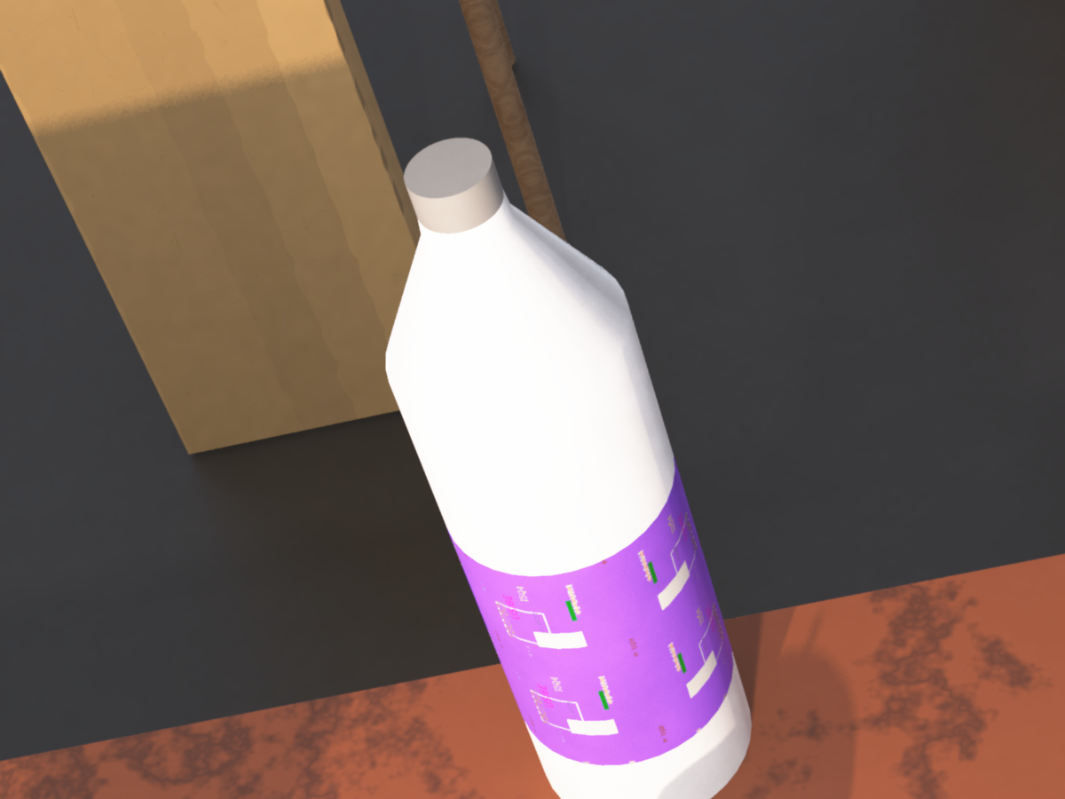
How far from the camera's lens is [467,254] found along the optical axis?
2.805 ft

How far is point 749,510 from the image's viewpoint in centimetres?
233.6

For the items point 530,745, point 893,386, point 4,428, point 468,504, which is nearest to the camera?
point 468,504

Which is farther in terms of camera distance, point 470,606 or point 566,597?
point 470,606

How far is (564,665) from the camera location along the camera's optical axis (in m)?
0.962

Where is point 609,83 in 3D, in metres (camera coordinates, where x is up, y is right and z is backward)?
(0.346, 0.084, -2.827)

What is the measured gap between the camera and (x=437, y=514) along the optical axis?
2.429 metres

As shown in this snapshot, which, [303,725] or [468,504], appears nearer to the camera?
[468,504]

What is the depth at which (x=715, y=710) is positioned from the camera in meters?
1.009

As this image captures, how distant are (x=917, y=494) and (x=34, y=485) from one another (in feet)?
2.935

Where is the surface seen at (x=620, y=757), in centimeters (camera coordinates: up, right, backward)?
(-13.9, 3.4, -100.0)

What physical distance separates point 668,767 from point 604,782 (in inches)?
1.04

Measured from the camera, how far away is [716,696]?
100.7cm

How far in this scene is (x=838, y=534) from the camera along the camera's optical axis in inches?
90.17

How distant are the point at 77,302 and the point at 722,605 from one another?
88.7 centimetres

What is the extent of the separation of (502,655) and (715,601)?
3.39 inches

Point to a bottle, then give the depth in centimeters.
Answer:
(562, 494), 89.7 centimeters

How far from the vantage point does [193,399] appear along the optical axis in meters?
2.515
